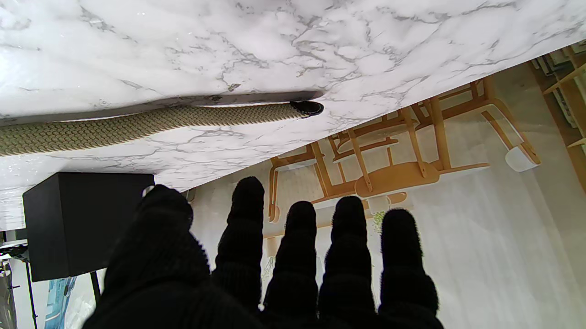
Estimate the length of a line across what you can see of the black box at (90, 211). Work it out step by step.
Actual size ~ 14.3 cm
Edge pixels: (86, 173), (97, 269)
Apparent size = sqrt((97 - 86)**2 + (269 - 173)**2) = 97 px
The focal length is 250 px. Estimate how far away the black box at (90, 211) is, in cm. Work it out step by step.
Depth = focal length * actual size / apparent size = 250 * 14.3 / 97 = 36.9 cm
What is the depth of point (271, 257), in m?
0.670
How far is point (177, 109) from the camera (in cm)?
23.9
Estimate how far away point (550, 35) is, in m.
0.261
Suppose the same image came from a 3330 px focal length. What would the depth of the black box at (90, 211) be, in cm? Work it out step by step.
Depth = focal length * actual size / apparent size = 3330 * 14.3 / 97 = 490.9 cm
